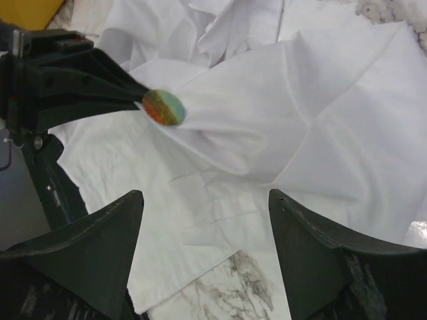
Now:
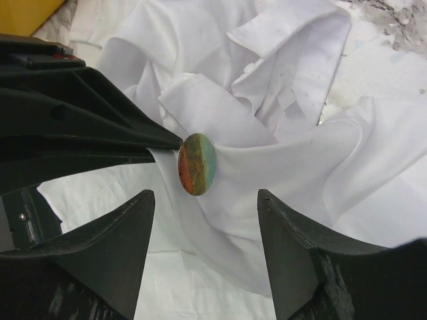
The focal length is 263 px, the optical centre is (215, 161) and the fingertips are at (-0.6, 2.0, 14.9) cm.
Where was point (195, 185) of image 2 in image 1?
[165, 118]
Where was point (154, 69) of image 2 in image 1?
[140, 47]
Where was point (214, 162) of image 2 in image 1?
[178, 103]
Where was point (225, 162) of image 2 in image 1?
[187, 101]
